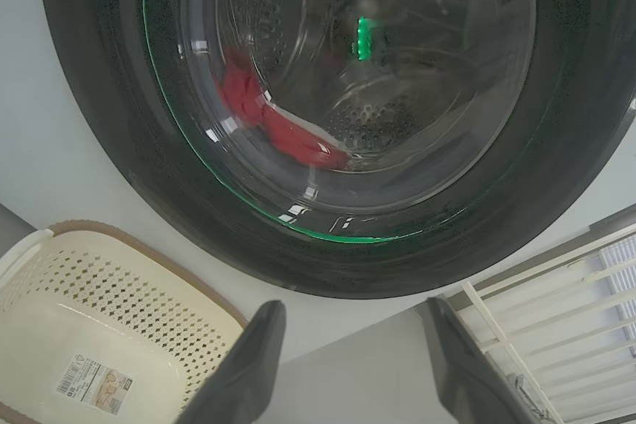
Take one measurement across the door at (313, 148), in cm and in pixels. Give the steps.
Actual size ≈ 46.3 cm
Edge pixels: (103, 148), (615, 148)
Size in the image = 615 − 103 = 512 px
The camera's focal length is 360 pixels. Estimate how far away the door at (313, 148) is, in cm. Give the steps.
Depth = focal length × actual size ÷ size in the image = 360 × 46.3 ÷ 512 = 32.6 cm
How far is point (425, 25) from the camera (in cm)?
32.8
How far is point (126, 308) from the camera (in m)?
0.482
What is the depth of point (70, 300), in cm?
45.1
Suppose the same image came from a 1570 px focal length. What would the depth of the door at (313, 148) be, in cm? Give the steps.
Depth = focal length × actual size ÷ size in the image = 1570 × 46.3 ÷ 512 = 142.0 cm
